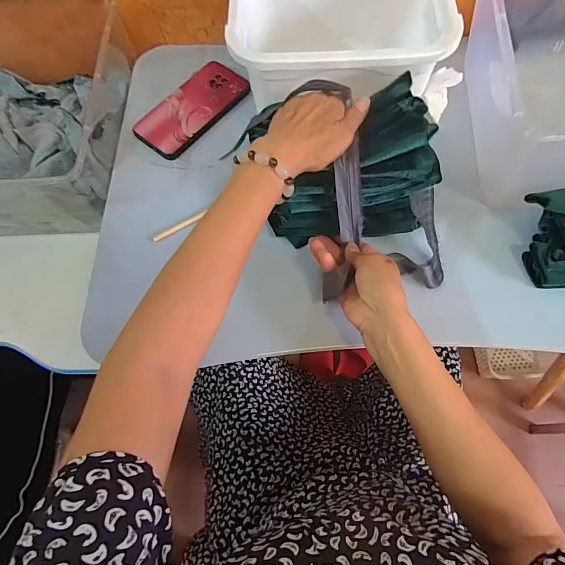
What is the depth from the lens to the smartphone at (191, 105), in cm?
51.0
